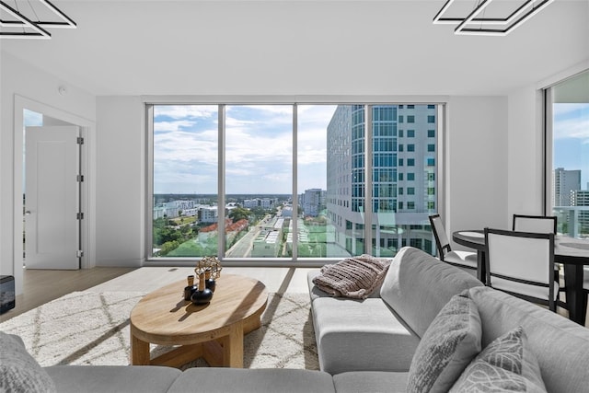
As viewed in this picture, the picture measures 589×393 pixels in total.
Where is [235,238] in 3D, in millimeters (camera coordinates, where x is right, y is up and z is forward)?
(-1007, -718, 4664)

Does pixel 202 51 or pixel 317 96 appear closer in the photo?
pixel 202 51

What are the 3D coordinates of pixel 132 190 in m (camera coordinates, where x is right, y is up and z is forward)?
(-2.65, 0.10, 4.48)

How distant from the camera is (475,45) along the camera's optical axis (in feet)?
9.76

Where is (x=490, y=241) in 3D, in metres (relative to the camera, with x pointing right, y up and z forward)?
(1.62, -0.37, 2.27)

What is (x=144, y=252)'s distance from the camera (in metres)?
4.58

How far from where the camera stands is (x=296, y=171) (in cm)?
459

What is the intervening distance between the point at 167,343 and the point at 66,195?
13.1ft

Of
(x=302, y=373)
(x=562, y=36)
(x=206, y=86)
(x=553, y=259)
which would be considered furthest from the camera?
(x=206, y=86)

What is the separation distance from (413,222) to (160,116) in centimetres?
464

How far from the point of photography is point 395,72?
3607mm

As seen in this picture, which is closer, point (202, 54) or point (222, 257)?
point (202, 54)

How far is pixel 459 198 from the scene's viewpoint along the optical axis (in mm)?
4535

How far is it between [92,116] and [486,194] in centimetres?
652

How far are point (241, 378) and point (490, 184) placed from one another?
4.90 metres

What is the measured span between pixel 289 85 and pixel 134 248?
355 cm

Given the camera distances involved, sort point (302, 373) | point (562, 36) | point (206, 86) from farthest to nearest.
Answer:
1. point (206, 86)
2. point (562, 36)
3. point (302, 373)

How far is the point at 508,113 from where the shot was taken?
450 cm

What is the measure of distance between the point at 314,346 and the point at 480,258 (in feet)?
6.16

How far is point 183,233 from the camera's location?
15.4 ft

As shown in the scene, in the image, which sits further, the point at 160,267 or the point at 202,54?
the point at 160,267

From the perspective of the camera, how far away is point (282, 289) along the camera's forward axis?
3393mm

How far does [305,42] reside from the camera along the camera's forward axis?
2930 millimetres
